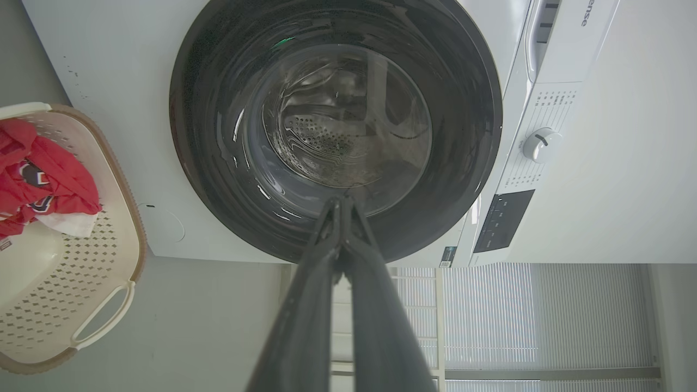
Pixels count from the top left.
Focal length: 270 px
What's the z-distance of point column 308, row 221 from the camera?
20.2 inches.
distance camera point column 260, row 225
19.8 inches.
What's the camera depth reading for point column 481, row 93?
14.1 inches.
